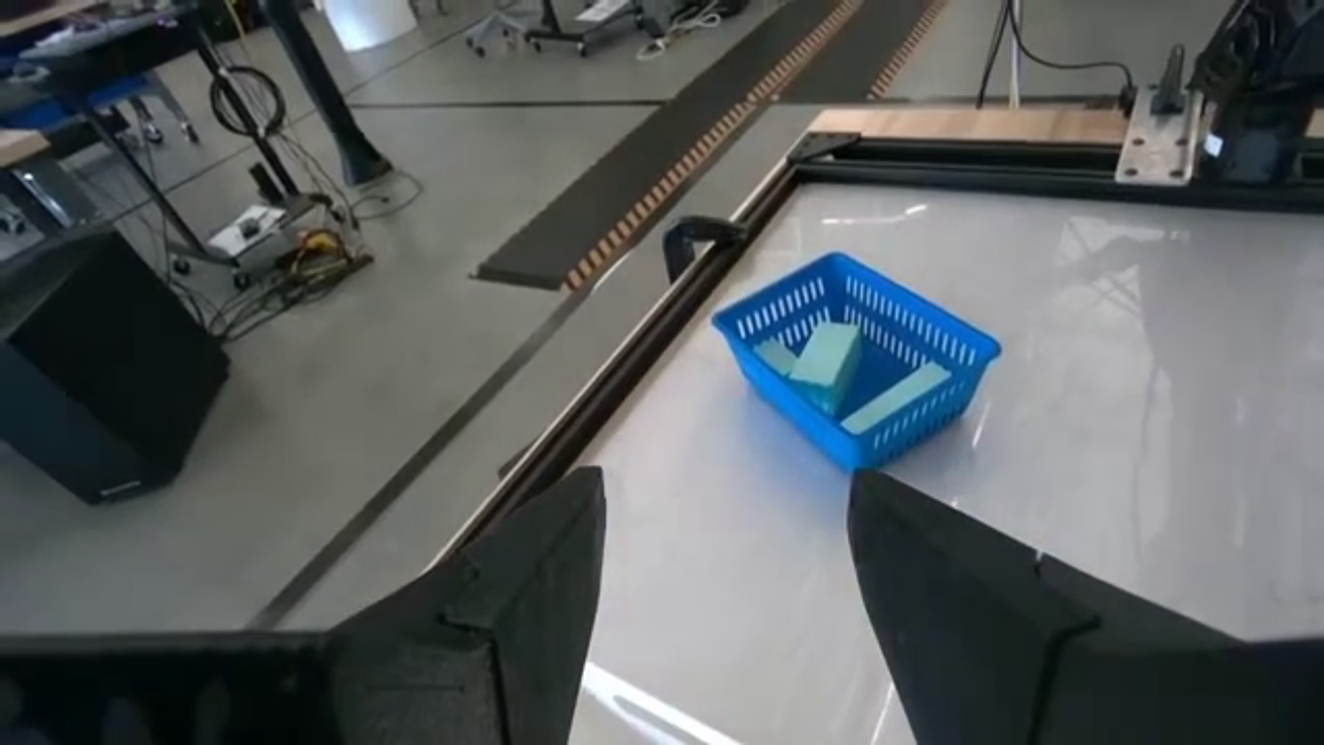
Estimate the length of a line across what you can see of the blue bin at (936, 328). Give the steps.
Physical size ≈ 15.3 cm
Edges: (780, 280), (941, 425)
Apparent size = √((941 - 780)² + (425 - 280)²) = 217 px
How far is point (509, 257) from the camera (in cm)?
249.8
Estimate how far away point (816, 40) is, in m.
3.355
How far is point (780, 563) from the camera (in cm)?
38.3
